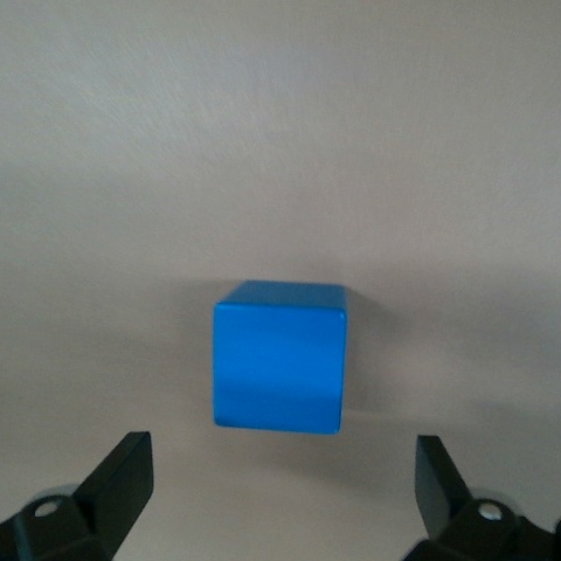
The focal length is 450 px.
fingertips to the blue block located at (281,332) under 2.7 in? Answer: Yes
